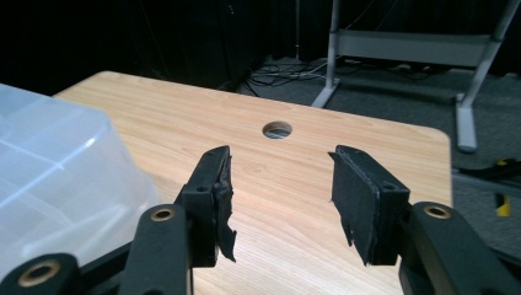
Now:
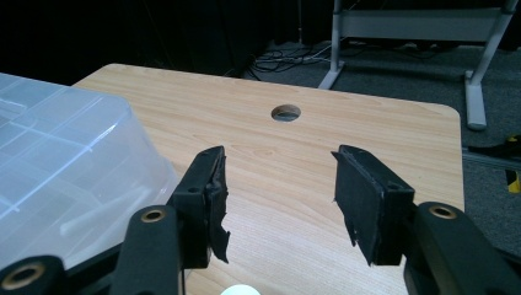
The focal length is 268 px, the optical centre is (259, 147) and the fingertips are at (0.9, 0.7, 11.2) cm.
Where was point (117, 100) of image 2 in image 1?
[97, 113]
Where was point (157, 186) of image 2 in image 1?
[136, 203]
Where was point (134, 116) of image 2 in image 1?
[114, 130]
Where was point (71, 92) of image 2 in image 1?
[51, 103]
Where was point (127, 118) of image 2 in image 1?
[106, 133]
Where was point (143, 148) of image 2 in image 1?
[122, 164]
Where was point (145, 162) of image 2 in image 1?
[124, 179]
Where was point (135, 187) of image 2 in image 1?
[111, 205]
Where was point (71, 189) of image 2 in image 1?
[41, 206]
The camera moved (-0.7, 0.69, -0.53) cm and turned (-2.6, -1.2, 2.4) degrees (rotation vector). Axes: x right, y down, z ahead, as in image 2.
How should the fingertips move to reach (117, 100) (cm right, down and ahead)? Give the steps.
Match in image 1: (97, 113)
Lens distortion: small
Corrected for the turn = (97, 113) rotated by (2.6, 1.2, -2.4) degrees = (102, 108)
Disparity in x = 102 - 117 = -15 px
Pixels from centre = 102 - 259 = -157 px
Depth = (focal length * move right - pixels from centre * move ahead) / disparity = (268 * (-0.7) - (-157) * (-0.53)) / (-15) = (-187.6 - 83.21) / (-15) = -270.81 / (-15) = 18.1 cm
Right of the camera = (x - centre x) * depth / focal length = (117 - 259) * 18.1 / 268 = -9.6 cm
Down from the camera = (y - centre y) * depth / focal length = (100 - 147) * 18.1 / 268 = -3.2 cm
Offset = (right, down, depth) - fingertips = (-9.6, -3.2, 18.1) - (0.9, 0.7, 11.2) = (-10.5, -3.9, 6.9) cm
Between the fingers? no
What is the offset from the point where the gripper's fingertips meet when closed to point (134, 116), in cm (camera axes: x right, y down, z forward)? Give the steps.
Match in image 1: (114, 130)
Lens distortion: small
Corrected for the turn = (114, 130) rotated by (2.6, 1.2, -2.4) degrees = (120, 124)
Disparity in x = 120 - 134 = -14 px
Pixels from centre = 120 - 259 = -139 px
Depth = (focal length * move right - pixels from centre * move ahead) / disparity = (268 * (-0.7) - (-139) * (-0.53)) / (-14) = (-187.6 - 73.67) / (-14) = -261.27 / (-14) = 18.7 cm
Right of the camera = (x - centre x) * depth / focal length = (134 - 259) * 18.7 / 268 = -8.7 cm
Down from the camera = (y - centre y) * depth / focal length = (116 - 147) * 18.7 / 268 = -2.2 cm
Offset = (right, down, depth) - fingertips = (-8.7, -2.2, 18.7) - (0.9, 0.7, 11.2) = (-9.6, -2.9, 7.5) cm
Between the fingers? no
